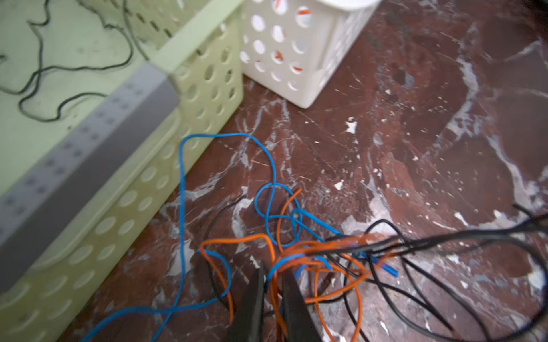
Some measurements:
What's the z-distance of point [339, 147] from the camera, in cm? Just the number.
15.4

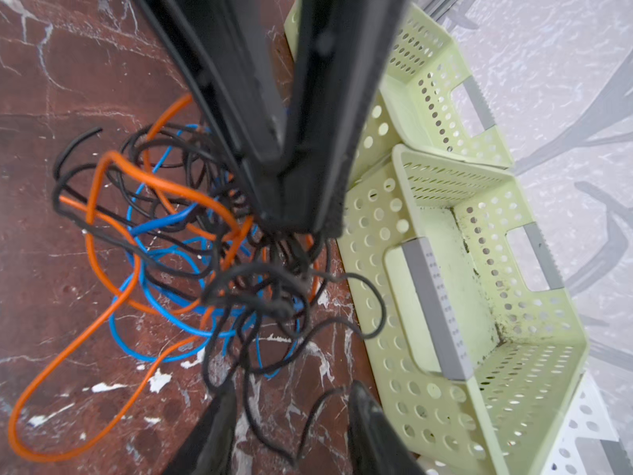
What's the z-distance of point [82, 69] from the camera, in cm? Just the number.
15.2

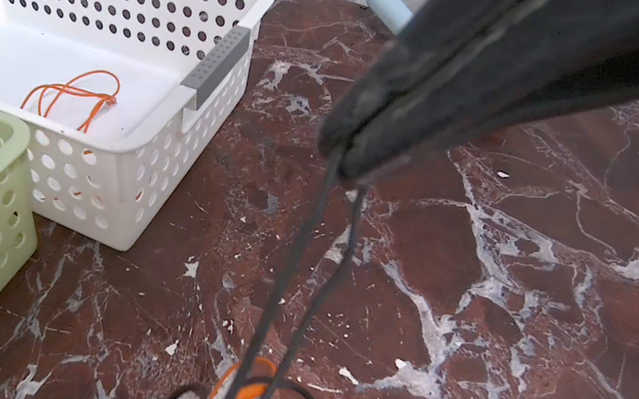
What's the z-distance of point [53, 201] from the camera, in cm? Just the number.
24.8

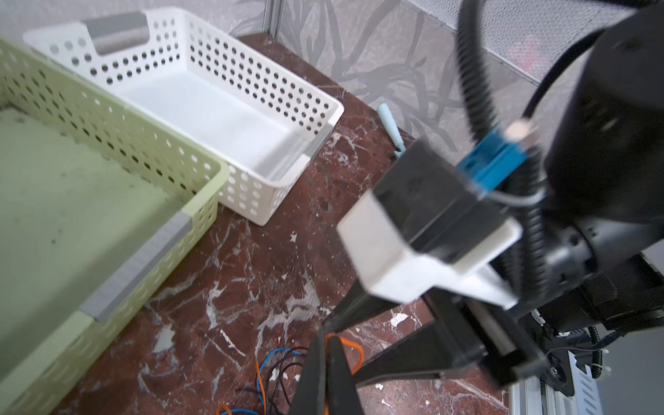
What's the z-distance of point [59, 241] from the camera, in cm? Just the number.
21.8

